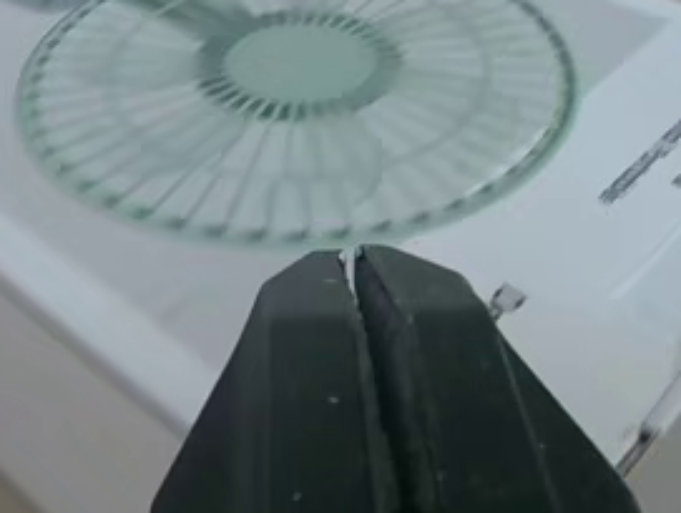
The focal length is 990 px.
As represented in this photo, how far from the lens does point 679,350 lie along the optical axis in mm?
147

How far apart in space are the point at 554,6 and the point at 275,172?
8.2 cm

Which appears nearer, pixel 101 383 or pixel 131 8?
pixel 101 383

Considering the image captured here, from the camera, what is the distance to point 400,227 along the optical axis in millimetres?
167

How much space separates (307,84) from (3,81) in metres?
0.064

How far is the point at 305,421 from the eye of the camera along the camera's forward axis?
68mm

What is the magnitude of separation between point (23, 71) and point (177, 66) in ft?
0.108

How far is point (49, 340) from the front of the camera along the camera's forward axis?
0.522ft

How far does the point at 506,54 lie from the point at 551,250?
0.058 metres

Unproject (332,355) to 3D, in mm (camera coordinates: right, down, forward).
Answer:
(-1, 7, 74)

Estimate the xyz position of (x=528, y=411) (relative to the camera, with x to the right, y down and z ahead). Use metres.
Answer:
(0.013, 0.011, 0.069)

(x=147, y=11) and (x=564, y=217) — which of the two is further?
(x=147, y=11)

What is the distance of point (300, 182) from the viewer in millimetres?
175

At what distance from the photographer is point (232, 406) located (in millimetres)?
71

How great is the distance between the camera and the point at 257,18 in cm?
21.6

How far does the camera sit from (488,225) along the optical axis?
0.546ft

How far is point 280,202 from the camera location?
0.171 m

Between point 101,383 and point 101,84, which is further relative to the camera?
point 101,84

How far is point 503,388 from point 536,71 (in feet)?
0.457

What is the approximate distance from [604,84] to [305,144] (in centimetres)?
6.1

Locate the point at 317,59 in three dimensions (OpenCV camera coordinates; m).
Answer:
(-0.005, -0.041, 0.204)
